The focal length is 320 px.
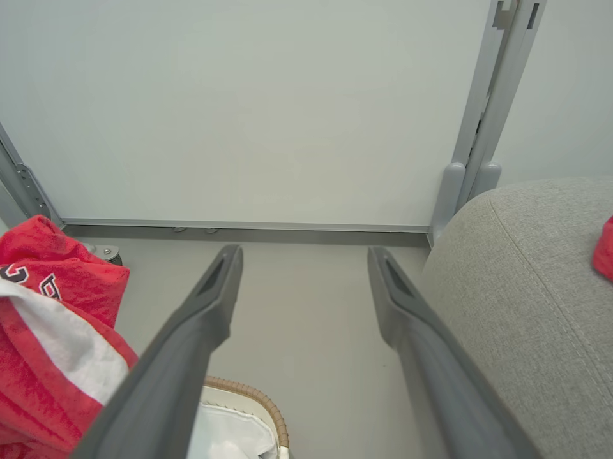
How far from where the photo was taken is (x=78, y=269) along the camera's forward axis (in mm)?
211

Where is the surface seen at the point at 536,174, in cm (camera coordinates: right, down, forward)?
(45.1, -10.7, 62.2)

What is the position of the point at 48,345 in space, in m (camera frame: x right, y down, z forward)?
(-0.153, 0.069, 0.175)

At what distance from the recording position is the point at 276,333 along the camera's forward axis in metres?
0.592

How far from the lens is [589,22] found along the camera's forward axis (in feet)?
1.511

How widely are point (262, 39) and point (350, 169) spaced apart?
284 millimetres

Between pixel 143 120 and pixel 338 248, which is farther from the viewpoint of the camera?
pixel 338 248

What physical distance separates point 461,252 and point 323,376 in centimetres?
31.7

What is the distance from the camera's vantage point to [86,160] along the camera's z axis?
0.662 m

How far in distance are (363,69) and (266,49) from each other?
6.51 inches

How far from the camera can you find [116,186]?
0.700 m

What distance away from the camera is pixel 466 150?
60.1 cm

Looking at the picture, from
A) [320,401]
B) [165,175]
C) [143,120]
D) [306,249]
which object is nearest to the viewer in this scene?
[320,401]

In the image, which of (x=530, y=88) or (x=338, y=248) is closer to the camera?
(x=530, y=88)

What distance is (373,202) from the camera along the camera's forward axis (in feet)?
2.238

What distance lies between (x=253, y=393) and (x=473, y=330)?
0.246 meters

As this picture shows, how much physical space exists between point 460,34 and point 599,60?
0.751ft

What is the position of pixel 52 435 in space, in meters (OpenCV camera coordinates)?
(-0.153, 0.125, 0.175)

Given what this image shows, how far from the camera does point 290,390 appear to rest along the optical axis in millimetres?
510

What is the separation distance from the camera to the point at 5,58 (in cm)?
53.5

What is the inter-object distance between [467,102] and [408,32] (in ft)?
0.527

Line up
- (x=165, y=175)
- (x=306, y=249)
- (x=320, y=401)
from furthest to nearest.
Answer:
1. (x=306, y=249)
2. (x=165, y=175)
3. (x=320, y=401)

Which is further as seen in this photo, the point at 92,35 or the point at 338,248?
the point at 338,248
